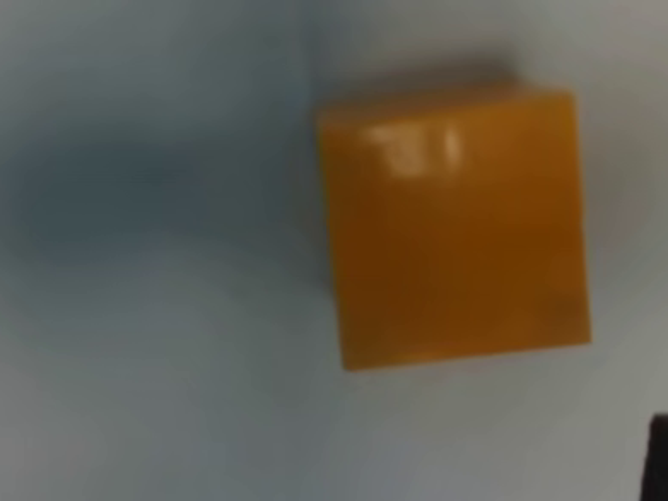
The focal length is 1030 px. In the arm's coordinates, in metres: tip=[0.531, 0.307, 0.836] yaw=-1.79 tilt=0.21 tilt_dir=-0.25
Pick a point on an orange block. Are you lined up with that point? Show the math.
Orange block: pixel (453, 187)
Where the gripper would land: (307, 269)
Error right in the image ≈ 0.022 m
Error up in the image ≈ 0.023 m
Image right, in the arm's axes = (cos(yaw), sin(yaw)) = (cos(-1.79), sin(-1.79)) = (-0.217, -0.976)
Image up, in the arm's axes = (-sin(yaw), cos(yaw)) = (0.976, -0.217)
Move = error right × image right + error up × image up = 0.022 × (-0.217, -0.976) + 0.023 × (0.976, -0.217) = (0.018, -0.026) m
Goal = tip + move = (0.531, 0.307) + (0.018, -0.026) = (0.549, 0.281) m
Length of the move = √(0.018² + (-0.026)²) = 0.032 m
Lined up (within 0.02 m)? 0.032 ≥ 0.02, so no
